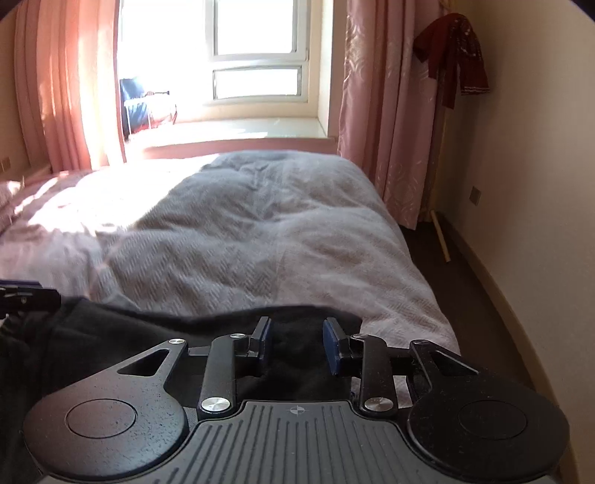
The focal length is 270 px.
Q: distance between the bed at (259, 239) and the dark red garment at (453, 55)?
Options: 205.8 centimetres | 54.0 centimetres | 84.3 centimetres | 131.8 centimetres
131.8 centimetres
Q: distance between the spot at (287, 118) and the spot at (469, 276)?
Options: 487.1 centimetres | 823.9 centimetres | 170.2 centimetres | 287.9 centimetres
170.2 centimetres
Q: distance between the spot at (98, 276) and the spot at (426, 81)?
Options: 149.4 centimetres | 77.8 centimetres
149.4 centimetres
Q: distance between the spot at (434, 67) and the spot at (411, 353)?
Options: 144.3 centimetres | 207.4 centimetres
144.3 centimetres
